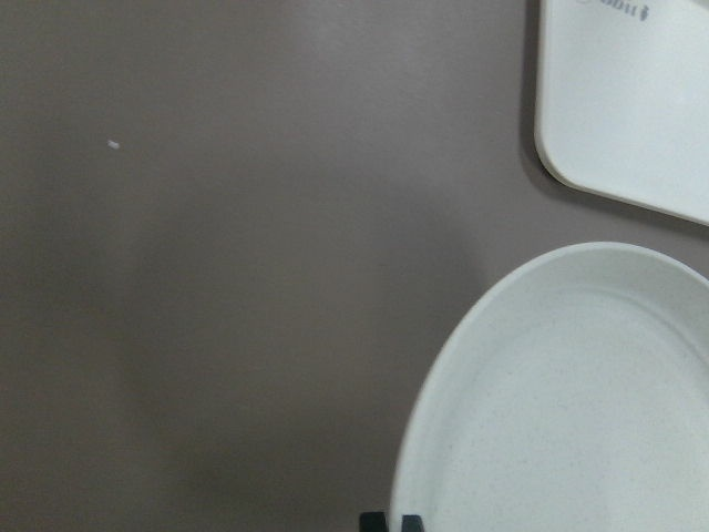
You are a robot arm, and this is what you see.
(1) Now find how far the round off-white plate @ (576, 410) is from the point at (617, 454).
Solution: 0.027 m.
